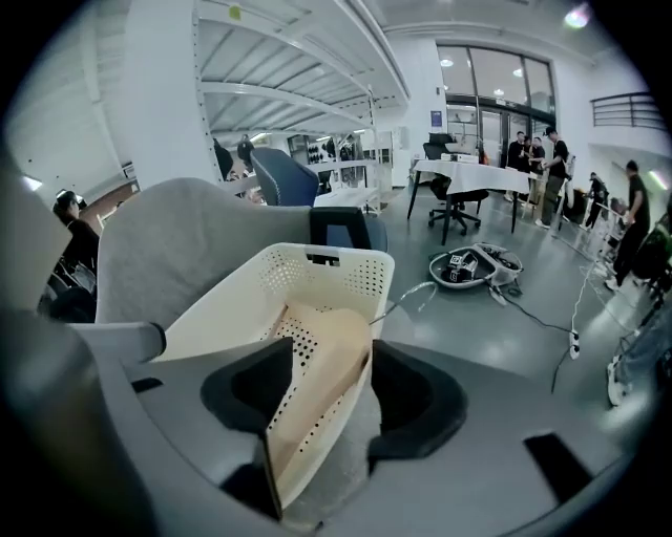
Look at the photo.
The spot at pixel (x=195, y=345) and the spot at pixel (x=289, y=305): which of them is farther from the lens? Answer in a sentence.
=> Ranking the spot at pixel (x=195, y=345) and the spot at pixel (x=289, y=305) by depth, the farther comes out as the spot at pixel (x=289, y=305).
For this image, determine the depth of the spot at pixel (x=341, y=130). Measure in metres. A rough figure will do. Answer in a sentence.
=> The spot at pixel (x=341, y=130) appears at a camera distance of 1.55 meters.
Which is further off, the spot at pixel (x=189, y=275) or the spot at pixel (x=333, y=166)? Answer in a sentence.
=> Between the spot at pixel (x=189, y=275) and the spot at pixel (x=333, y=166), the object deeper in the scene is the spot at pixel (x=333, y=166).
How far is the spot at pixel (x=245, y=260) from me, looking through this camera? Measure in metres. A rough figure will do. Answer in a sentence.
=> As far as I can tell, the spot at pixel (x=245, y=260) is 0.35 meters from the camera.
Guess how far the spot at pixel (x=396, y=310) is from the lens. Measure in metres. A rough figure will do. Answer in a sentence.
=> In camera coordinates, the spot at pixel (x=396, y=310) has a depth of 0.31 meters.
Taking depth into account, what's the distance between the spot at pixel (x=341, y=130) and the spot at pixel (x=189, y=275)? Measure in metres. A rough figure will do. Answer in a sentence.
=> distance from the spot at pixel (x=341, y=130) to the spot at pixel (x=189, y=275) is roughly 2.09 meters
